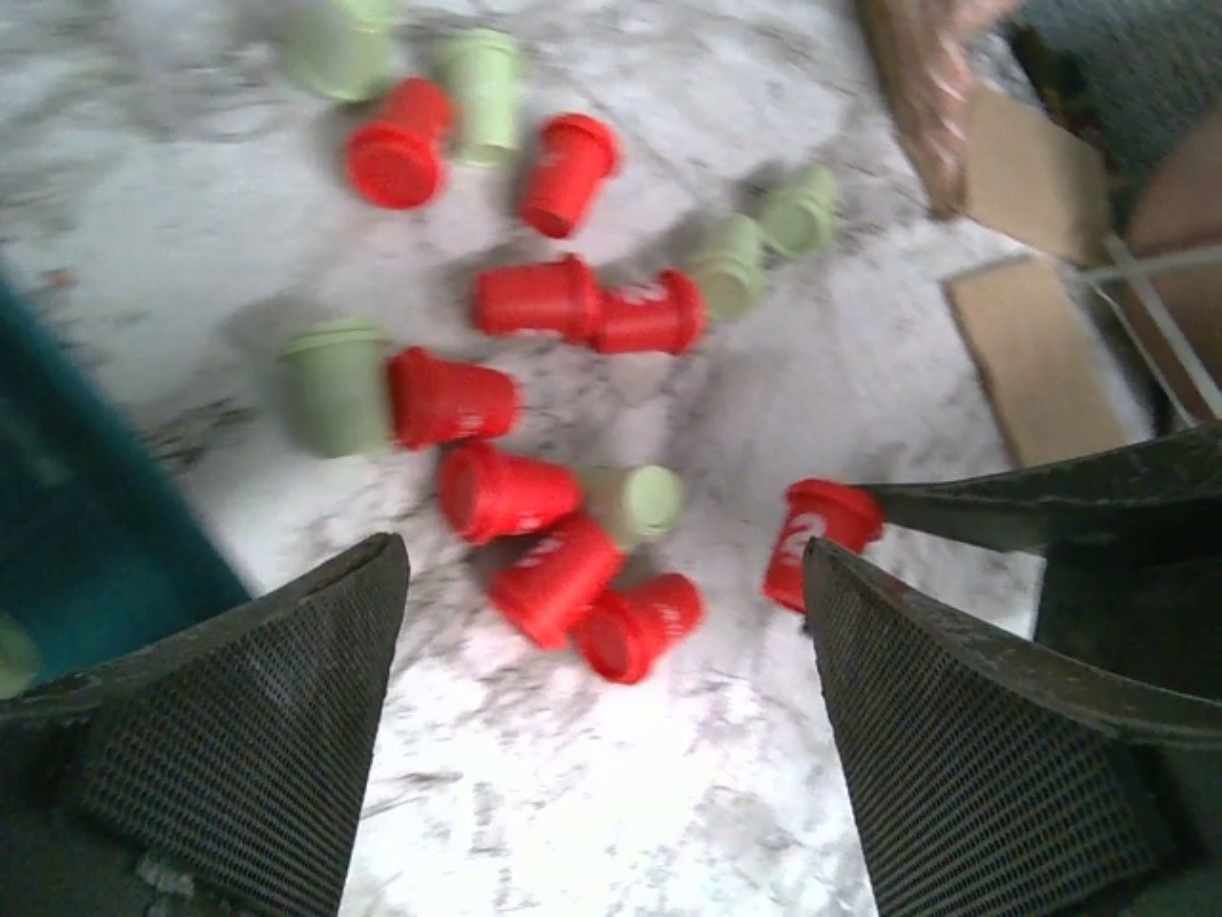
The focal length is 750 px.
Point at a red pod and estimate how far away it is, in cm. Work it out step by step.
Pixel: (443, 400)
Endpoints: (393, 401), (514, 385)
Size in pixels = sqrt((514 - 393)**2 + (401 - 385)**2) = 122 px
True size ~ 4.3 cm
Depth = focal length * true size / size in pixels = 750 * 4.3 / 122 = 26.4 cm
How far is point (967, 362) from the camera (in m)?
0.428
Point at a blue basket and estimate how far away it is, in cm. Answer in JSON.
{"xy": [111, 568], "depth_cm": 22.0}
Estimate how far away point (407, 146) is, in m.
0.263
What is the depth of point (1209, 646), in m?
0.186
